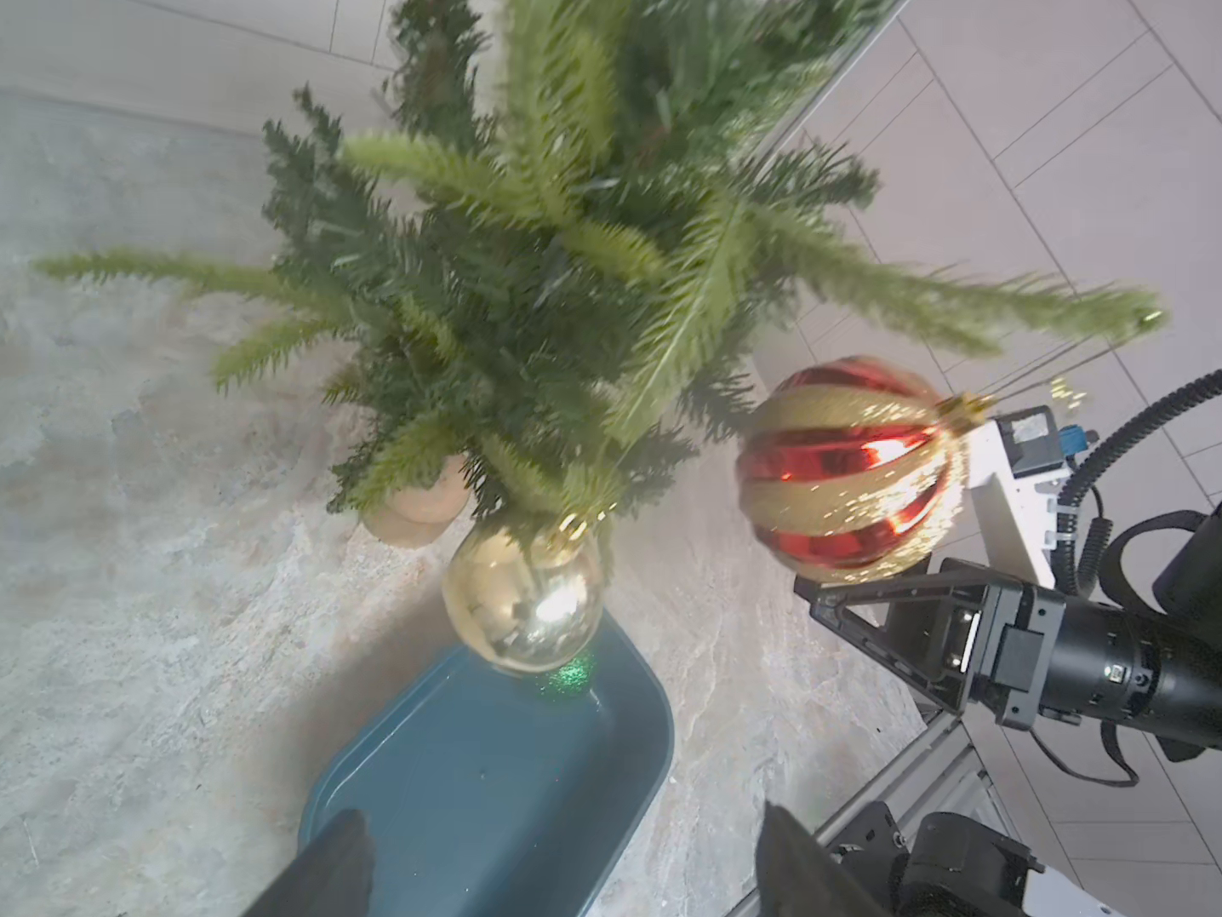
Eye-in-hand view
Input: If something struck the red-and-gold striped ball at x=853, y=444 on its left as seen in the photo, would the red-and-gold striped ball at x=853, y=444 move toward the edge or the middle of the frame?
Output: the edge
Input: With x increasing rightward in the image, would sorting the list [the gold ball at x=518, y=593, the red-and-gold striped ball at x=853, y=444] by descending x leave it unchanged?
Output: no
